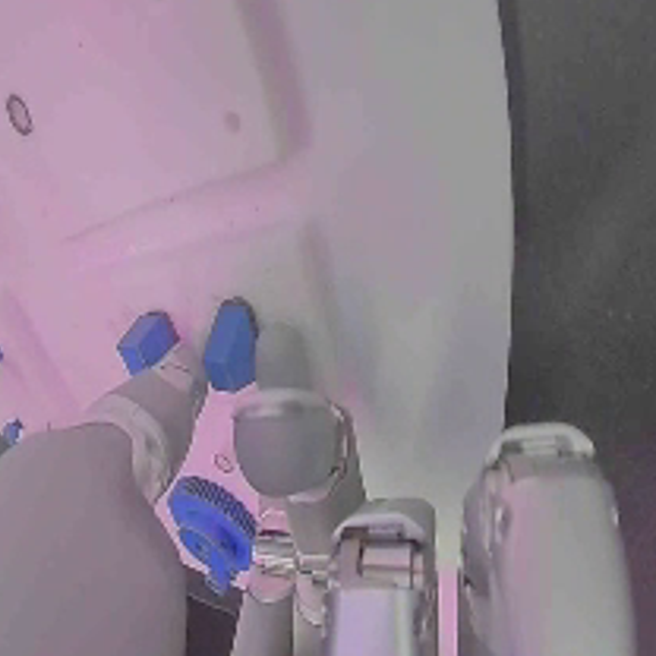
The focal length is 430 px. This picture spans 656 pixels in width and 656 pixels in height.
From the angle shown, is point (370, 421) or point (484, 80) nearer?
point (484, 80)

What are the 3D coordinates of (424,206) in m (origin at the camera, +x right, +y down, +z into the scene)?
(0.023, -0.024, 0.105)

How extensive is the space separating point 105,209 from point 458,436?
0.129 metres

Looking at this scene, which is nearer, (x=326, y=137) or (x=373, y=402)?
(x=326, y=137)

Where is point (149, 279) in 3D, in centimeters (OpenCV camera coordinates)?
(-6.2, -1.6, 14.5)

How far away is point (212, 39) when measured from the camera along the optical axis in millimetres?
96

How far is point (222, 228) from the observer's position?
0.411ft

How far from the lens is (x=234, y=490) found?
206 mm

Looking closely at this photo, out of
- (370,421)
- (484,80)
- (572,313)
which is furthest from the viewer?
(370,421)

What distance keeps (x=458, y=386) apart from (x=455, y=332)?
0.015 metres

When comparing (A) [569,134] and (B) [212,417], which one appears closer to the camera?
(A) [569,134]

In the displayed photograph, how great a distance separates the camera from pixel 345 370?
13.7cm

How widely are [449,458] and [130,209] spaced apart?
0.121m

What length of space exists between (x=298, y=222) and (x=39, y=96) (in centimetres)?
9.3

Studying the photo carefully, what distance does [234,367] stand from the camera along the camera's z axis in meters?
0.126

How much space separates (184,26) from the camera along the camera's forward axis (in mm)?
95

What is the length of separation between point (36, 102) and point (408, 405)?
146mm

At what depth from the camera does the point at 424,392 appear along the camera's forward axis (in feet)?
0.426

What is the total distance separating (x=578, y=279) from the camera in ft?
0.350

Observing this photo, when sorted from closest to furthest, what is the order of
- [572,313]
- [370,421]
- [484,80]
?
1. [484,80]
2. [572,313]
3. [370,421]

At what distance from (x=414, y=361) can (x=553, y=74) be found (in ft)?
0.231

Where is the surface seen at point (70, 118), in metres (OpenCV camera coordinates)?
(-0.077, -0.058, 0.118)

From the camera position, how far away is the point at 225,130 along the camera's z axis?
0.351 feet
